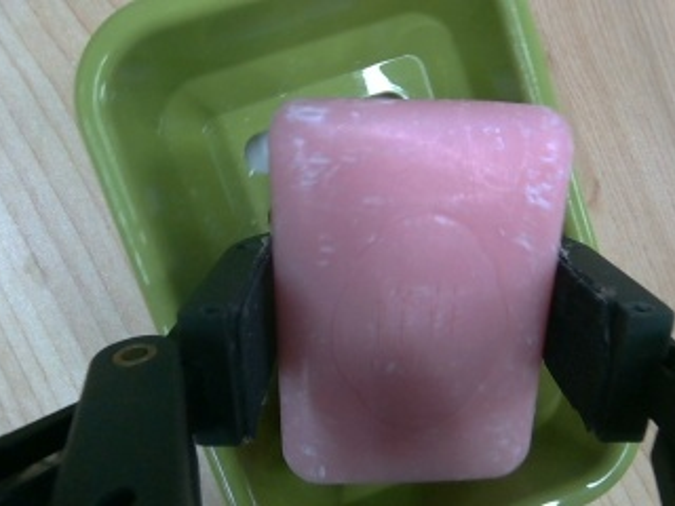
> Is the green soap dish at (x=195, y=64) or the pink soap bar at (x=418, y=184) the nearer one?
It's the pink soap bar.
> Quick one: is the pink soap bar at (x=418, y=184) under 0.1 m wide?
yes
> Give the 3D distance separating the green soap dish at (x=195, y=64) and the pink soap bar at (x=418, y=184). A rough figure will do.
Somewhere around 0.06 m.
